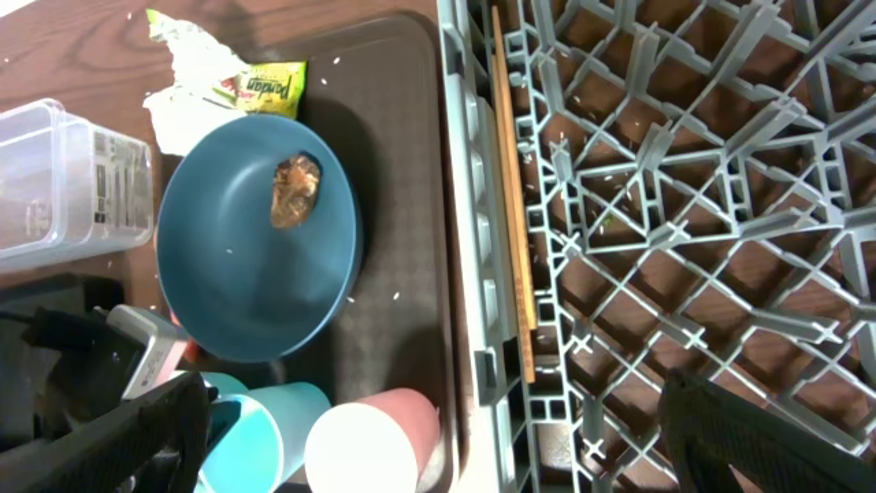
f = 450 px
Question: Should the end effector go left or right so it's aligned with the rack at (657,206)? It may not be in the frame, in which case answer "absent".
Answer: right

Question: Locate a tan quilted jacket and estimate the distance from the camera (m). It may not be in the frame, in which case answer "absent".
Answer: absent

